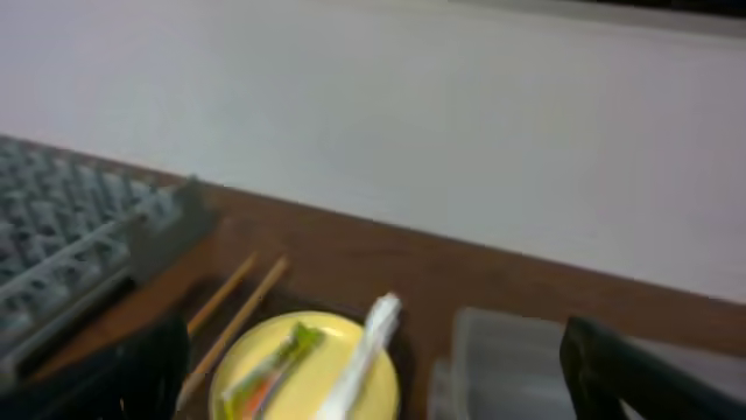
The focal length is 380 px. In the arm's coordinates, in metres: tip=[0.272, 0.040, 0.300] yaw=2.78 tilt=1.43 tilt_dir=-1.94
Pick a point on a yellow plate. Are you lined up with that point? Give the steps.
Yellow plate: at (301, 396)
Spot straight below the gripper: below the image
Offset right in the image: about -0.057 m
Offset up in the image: about 0.162 m
Image right, in the arm's axes = (cos(yaw), sin(yaw)) = (cos(2.78), sin(2.78)) = (-0.935, 0.354)
Image up, in the arm's axes = (-sin(yaw), cos(yaw)) = (-0.354, -0.935)
Move = offset right * image right + offset up * image up = -0.057 * (-0.935, 0.354) + 0.162 * (-0.354, -0.935) = (-0.004, -0.172) m
Goal = tip + move = (0.272, 0.040) + (-0.004, -0.172) = (0.268, -0.132) m
Distance to move = sqrt((-0.004)^2 + (-0.172)^2) = 0.172 m
Lined up (within 0.02 m)? 0.172 >= 0.02, so no
